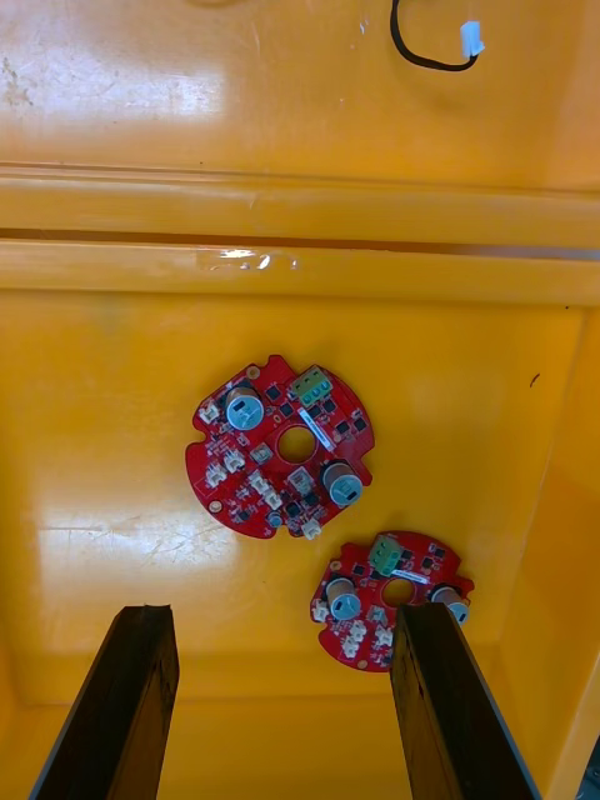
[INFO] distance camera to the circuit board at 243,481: 0.238 meters.
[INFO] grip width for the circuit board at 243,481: 0.091 meters.
